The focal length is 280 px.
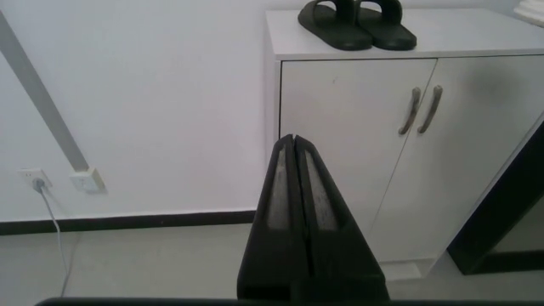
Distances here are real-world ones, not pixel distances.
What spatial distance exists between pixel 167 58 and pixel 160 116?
145 mm

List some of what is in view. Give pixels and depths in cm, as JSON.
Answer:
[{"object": "black slippers", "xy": [357, 15], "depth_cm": 42.5}]

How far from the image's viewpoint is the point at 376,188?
0.540 metres

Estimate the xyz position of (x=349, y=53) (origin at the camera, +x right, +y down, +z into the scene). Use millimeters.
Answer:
(104, -133, 363)

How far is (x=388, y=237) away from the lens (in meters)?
0.654

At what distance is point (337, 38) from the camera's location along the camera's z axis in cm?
36.7

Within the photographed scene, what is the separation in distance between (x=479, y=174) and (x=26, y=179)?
3.640ft

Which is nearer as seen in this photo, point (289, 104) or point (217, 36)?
point (289, 104)

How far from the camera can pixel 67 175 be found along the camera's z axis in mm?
746

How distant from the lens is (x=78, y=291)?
749mm

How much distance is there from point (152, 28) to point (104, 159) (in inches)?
15.00

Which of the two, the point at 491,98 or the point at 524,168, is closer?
the point at 491,98

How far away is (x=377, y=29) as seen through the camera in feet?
1.309

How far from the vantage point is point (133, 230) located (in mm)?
899

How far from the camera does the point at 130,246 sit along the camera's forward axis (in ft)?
2.832

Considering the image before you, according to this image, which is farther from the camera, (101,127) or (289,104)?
(101,127)

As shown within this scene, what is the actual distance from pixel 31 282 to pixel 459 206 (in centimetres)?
114.8

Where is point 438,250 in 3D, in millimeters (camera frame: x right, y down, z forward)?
(437, 250, 711)
